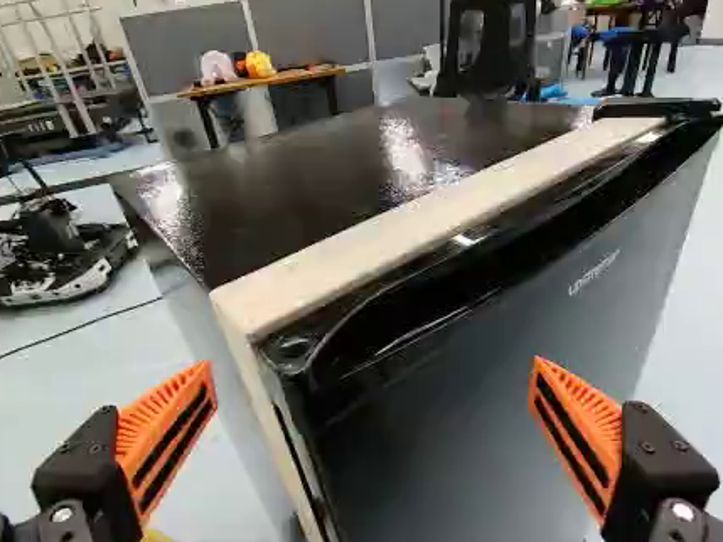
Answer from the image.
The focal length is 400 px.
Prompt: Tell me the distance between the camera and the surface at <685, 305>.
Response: 129 cm.

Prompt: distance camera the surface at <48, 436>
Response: 120 cm.

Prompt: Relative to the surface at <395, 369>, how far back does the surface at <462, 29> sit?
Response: 155 cm.

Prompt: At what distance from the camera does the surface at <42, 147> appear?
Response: 461 cm.

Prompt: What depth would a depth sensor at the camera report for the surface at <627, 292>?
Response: 35 cm.

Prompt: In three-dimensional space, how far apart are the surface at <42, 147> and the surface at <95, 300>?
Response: 393 cm.

